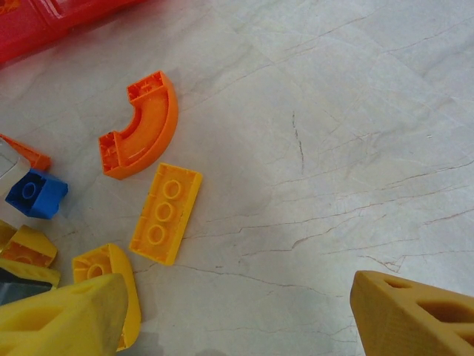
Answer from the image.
Given the location of the yellow plate at pixel (167, 213), what camera-frame translation (left/right, up/down, forward/back) would bring the curved orange brick at pixel (141, 126) to it? In centimetres, please. Use signs: + is right and up and forward. Return JSON.

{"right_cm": 2.5, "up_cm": -6.3, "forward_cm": -2.1}

The yellow plate at pixel (167, 213) narrower than 2 cm? Return JSON.

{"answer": false}

